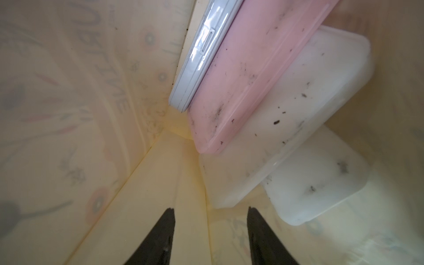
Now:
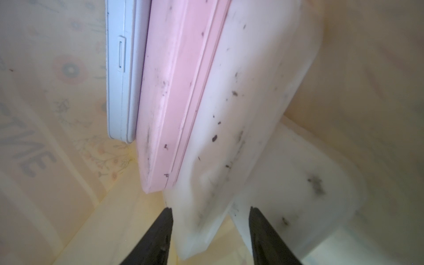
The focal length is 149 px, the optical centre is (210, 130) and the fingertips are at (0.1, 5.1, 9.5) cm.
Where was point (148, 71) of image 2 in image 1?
[225, 61]
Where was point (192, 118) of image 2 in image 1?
[257, 105]
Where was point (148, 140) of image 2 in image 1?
[218, 112]
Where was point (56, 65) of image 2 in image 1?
[142, 32]
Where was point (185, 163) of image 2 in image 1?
[237, 136]
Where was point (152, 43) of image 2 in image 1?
[237, 41]
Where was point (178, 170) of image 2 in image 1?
[229, 141]
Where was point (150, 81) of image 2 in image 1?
[229, 70]
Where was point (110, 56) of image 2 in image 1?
[197, 40]
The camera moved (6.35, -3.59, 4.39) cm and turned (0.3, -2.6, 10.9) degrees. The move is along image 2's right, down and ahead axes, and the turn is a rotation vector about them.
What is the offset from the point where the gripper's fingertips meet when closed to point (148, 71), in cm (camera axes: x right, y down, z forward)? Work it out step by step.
In image 1: (225, 61)
Lens distortion: small
Without the rotation = (225, 61) rotated by (-0.3, 2.6, -10.9) degrees = (218, 59)
Parallax in x = 218 − 148 = 70 px
Pixels from centre = 218 − 210 = 8 px
Depth = (focal length × move right − pixels from centre × move ahead) / parallax = (149 × 6.35 − 8 × 4.39) / 70 = (946.15 − 35.12) / 70 = 911.03 / 70 = 13.0 cm
Right of the camera ≈ -5.5 cm
Down from the camera ≈ -4.8 cm
Offset = (right, down, depth) − fingertips = (-5.5, -4.8, 13.0) − (0.1, 5.1, 9.5) = (-5.6, -9.9, 3.5) cm
Between the fingers? no
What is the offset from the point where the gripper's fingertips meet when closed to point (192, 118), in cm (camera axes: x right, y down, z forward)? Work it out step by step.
In image 1: (257, 105)
Lens distortion: small
Without the rotation = (257, 105) rotated by (-0.3, 2.6, -10.9) degrees = (259, 96)
Parallax in x = 259 − 192 = 67 px
Pixels from centre = 259 − 210 = 49 px
Depth = (focal length × move right − pixels from centre × move ahead) / parallax = (149 × 6.35 − 49 × 4.39) / 67 = (946.15 − 215.11) / 67 = 731.04 / 67 = 10.9 cm
Right of the camera = (x − centre x) × depth / focal length = (192 − 210) × 10.9 / 149 = -1.3 cm
Down from the camera = (y − centre y) × depth / focal length = (118 − 130) × 10.9 / 149 = -0.9 cm
Offset = (right, down, depth) − fingertips = (-1.3, -0.9, 10.9) − (0.1, 5.1, 9.5) = (-1.4, -6.0, 1.4) cm
Between the fingers? no
